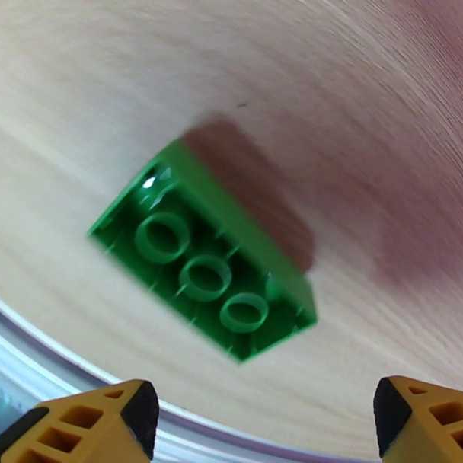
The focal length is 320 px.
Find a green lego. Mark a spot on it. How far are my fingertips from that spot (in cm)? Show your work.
Where the fingertips would meet: at (269, 398), depth ≈ 9.0 cm
Green lego: at (174, 227), depth ≈ 7.7 cm
Forward = object depth - fingertip depth = 7.7 - 9.0 = -1.3 cm
Right of the fingertips ≈ -2.4 cm
Down from the fingertips ≈ -5.2 cm
Distance = √(forward² + right² + down²) = √((-1.3)² + (-2.4)² + (-5.2)²) = 5.9 cm
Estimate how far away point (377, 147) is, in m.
0.086
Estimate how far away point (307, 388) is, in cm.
14.5
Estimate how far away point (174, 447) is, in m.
0.198
